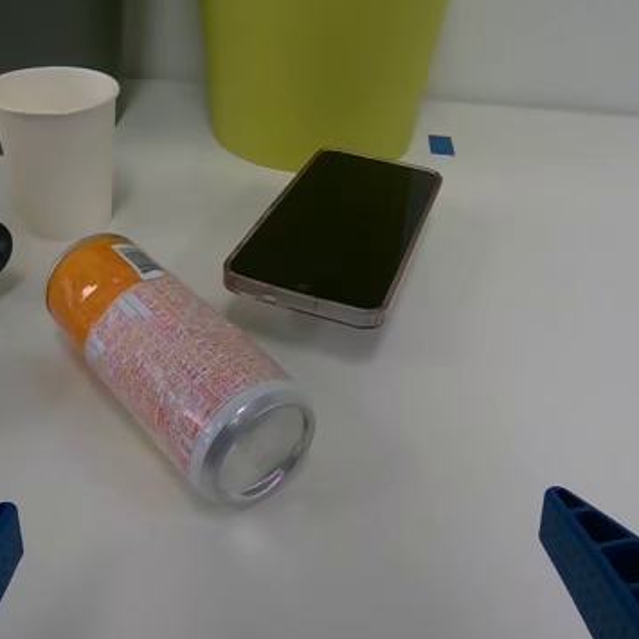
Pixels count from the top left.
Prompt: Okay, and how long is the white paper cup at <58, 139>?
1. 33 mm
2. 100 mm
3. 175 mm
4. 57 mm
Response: 2. 100 mm

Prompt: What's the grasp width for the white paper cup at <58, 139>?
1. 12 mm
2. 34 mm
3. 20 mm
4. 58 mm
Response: 4. 58 mm

